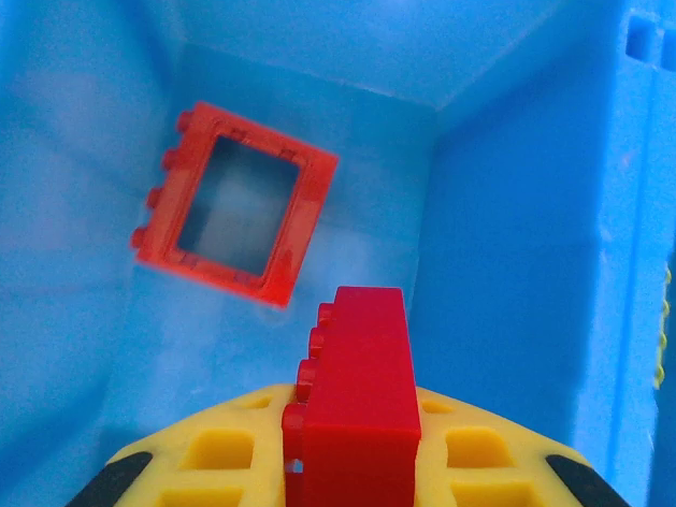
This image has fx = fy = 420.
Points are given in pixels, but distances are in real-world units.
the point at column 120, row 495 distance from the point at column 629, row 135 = 128 mm.
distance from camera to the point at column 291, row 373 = 192 mm.
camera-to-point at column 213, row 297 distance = 186 mm.
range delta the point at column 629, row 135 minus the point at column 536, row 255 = -20 mm.
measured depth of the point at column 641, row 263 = 102 mm.
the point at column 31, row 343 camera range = 108 mm.
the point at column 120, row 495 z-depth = 53 mm.
